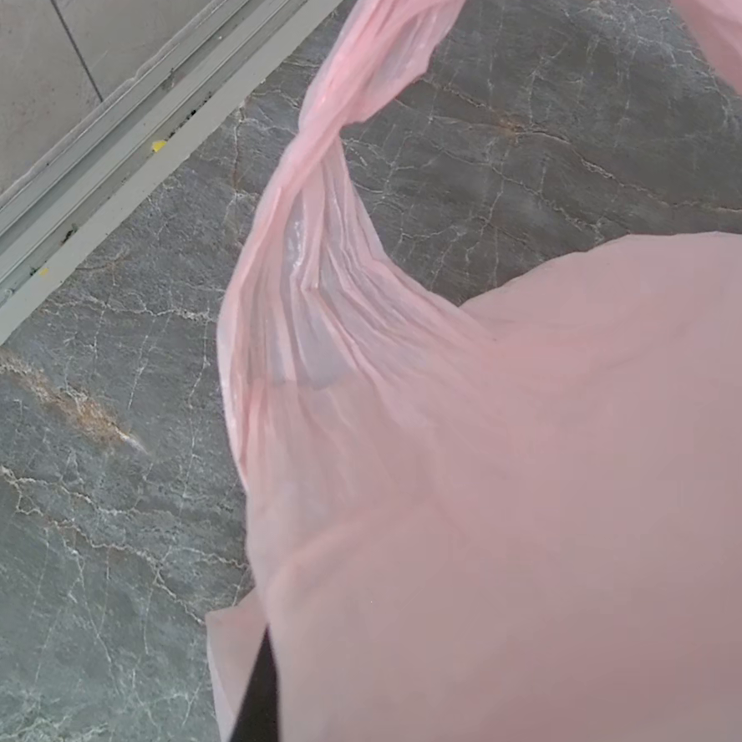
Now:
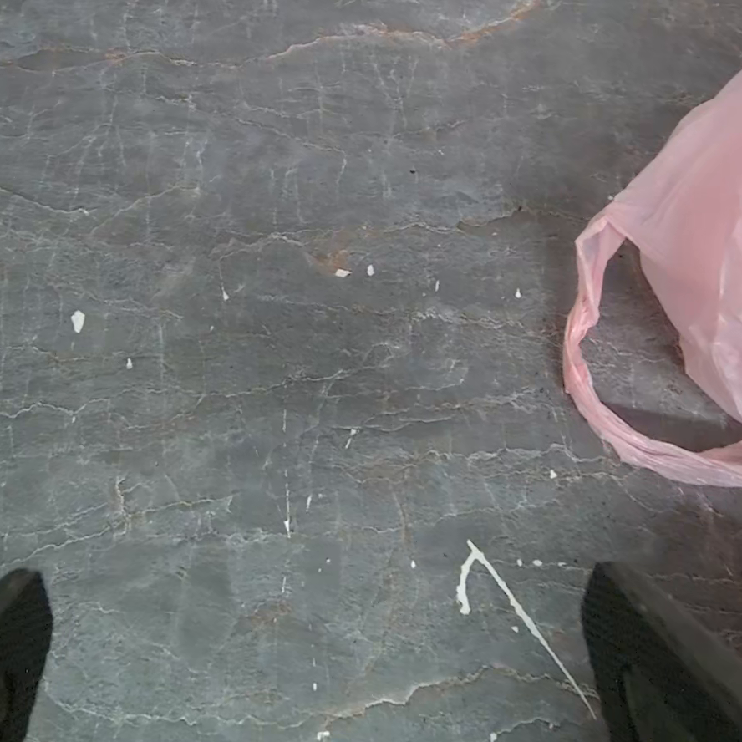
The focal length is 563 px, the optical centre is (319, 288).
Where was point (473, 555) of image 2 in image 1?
out of view
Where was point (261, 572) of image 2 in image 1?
out of view
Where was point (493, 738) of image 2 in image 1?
out of view
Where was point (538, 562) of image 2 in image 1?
out of view
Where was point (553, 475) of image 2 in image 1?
out of view
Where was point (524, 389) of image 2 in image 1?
out of view
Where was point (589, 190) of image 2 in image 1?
out of view
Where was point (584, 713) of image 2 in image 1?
out of view
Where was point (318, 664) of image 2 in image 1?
out of view
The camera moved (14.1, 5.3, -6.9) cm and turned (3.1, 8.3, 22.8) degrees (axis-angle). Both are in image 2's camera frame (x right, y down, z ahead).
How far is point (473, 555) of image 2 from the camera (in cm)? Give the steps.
In image 1: out of view, so can't triangulate
Depth ≈ 23.1 cm
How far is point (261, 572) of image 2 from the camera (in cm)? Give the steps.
In image 1: out of view, so can't triangulate
Depth ≈ 22.9 cm
